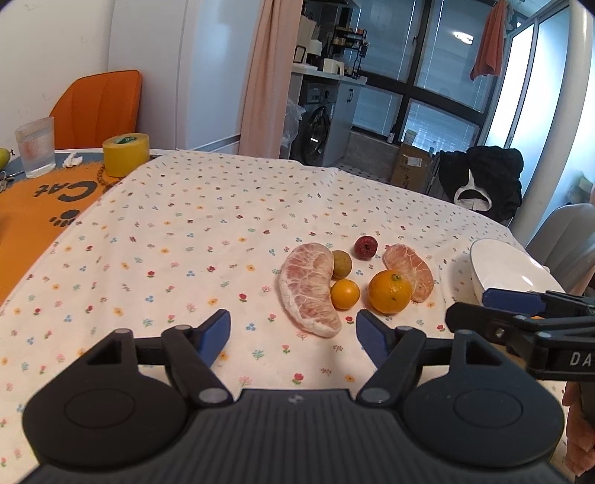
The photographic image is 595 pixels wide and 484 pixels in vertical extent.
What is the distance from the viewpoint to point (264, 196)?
1.172 ft

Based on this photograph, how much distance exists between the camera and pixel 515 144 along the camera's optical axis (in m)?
1.266

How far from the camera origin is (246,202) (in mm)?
337

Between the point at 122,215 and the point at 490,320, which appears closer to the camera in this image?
the point at 490,320

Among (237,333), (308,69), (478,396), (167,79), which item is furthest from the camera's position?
(308,69)

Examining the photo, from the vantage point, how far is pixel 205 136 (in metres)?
0.906

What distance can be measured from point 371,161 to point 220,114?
2026mm

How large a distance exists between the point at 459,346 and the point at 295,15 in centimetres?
129.9

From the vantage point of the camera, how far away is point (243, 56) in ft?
2.798

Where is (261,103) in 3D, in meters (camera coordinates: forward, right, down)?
(1.039, -0.141, -0.610)

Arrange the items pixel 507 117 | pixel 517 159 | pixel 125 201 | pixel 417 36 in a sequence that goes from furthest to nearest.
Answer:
pixel 417 36
pixel 507 117
pixel 517 159
pixel 125 201

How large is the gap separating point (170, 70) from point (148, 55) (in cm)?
14.0

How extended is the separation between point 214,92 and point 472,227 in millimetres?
895

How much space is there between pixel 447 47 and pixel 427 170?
128.2cm

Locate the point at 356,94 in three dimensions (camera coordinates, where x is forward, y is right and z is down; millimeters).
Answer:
(2230, 565, -1426)

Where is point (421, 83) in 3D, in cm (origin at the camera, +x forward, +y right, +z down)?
(208.6, 119.5, -157.2)

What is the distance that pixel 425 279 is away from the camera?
25.3 cm

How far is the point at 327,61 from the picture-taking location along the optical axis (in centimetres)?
158.8

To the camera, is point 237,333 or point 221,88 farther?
point 221,88

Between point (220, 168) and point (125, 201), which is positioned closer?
point (125, 201)

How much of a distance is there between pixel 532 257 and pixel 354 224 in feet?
3.784

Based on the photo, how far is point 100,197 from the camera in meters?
0.279

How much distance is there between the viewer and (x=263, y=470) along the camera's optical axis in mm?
38
